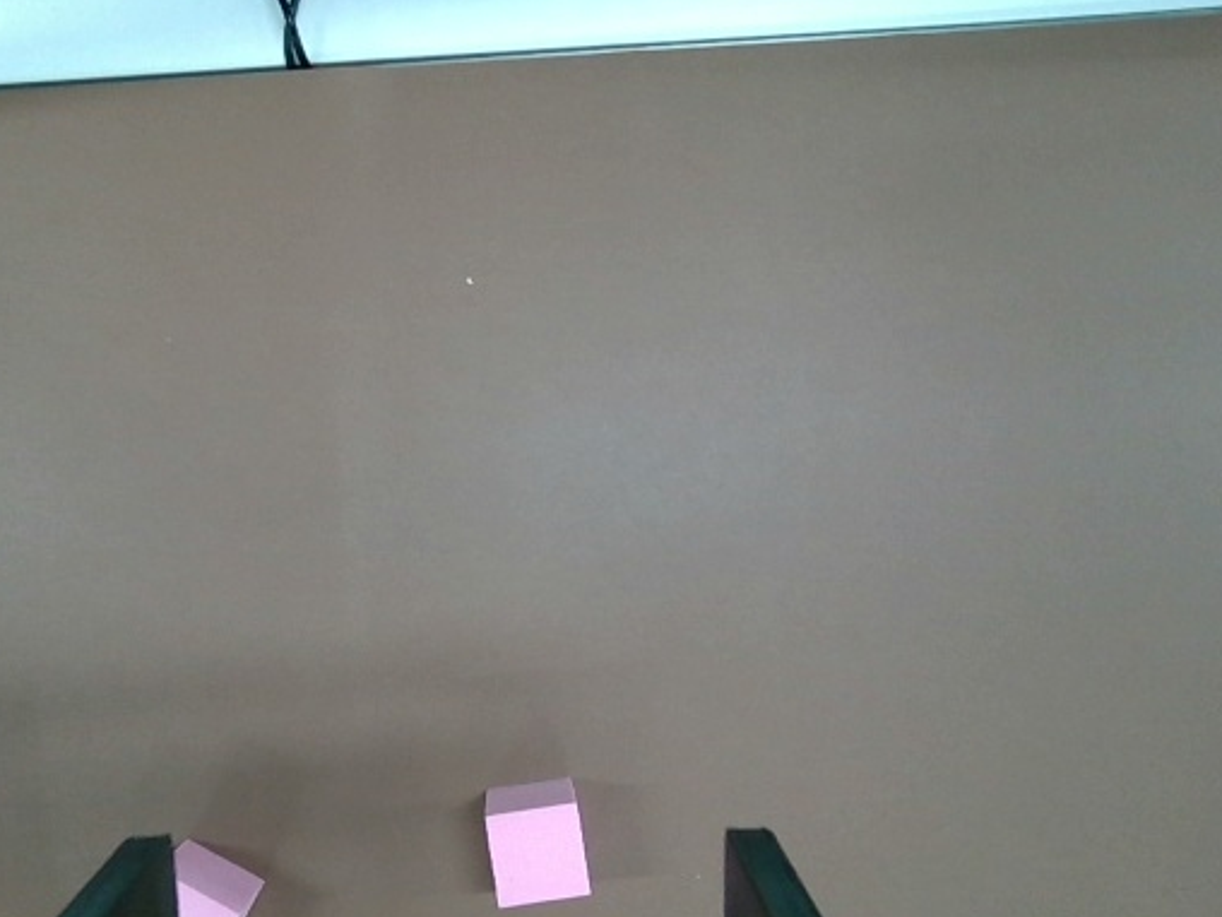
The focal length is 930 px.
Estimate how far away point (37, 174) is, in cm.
67.5
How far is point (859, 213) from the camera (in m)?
0.67
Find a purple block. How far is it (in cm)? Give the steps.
Pixel: (532, 819)
Edge pixels: (528, 785), (545, 902)
Size in pixels = √((545 - 528)² + (902 - 785)²) = 118 px
True size ≈ 7.5 cm
Distance from the camera = focal length × true size / size in pixels = 930 × 7.5 / 118 = 59.1 cm
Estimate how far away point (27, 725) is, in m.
0.66
